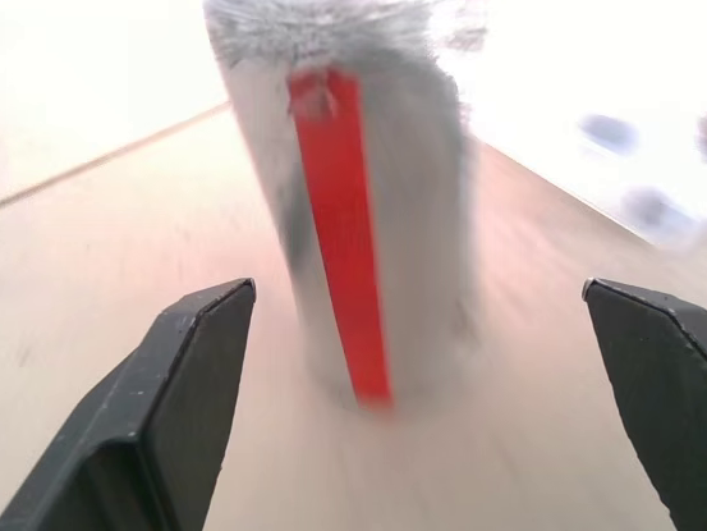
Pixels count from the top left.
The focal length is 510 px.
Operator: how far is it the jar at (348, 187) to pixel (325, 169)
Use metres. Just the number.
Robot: 0.005
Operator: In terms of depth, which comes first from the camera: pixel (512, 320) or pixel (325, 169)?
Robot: pixel (325, 169)
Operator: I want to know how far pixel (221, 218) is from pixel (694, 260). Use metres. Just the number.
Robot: 0.156
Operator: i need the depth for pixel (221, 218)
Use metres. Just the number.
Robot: 0.186
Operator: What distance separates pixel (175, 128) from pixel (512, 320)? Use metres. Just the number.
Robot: 0.181
